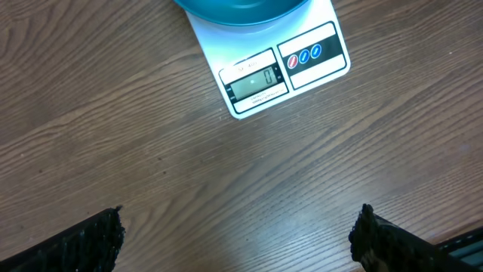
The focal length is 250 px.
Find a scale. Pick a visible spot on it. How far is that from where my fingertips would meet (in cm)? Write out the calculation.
Where the fingertips would meet: at (239, 223), depth ≈ 9.5 cm
Scale: at (274, 59), depth ≈ 28.1 cm
Ahead = object depth - fingertip depth = 28.1 - 9.5 = 18.6 cm
Right of the fingertips ≈ 3.8 cm
Down from the fingertips ≈ -12.2 cm
Straight-line distance = √(ahead² + right² + down²) = √(18.6² + 3.8² + (-12.2)²) = 22.6 cm
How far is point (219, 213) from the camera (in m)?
0.327
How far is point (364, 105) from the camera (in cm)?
30.4
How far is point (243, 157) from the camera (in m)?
0.316
